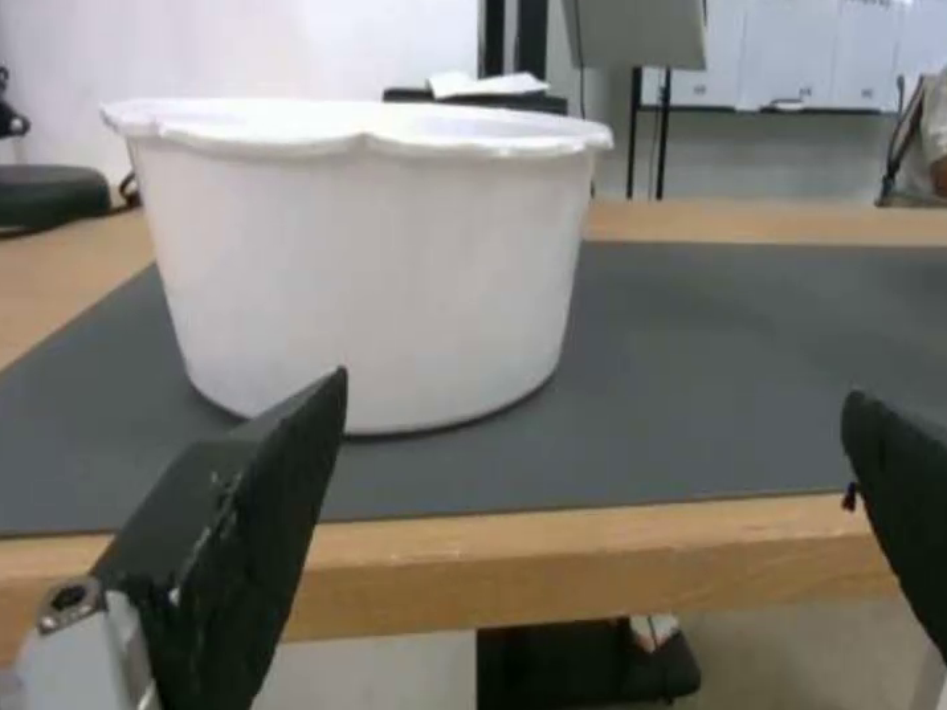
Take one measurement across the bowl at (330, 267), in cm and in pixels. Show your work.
True span ~ 17.9 cm
Edge pixels: (158, 263), (574, 273)
Span in the image = sqrt((574 - 158)**2 + (273 - 263)**2) = 416 px
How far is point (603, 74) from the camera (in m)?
2.800
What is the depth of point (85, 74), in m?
0.723
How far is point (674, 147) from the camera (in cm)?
303.1
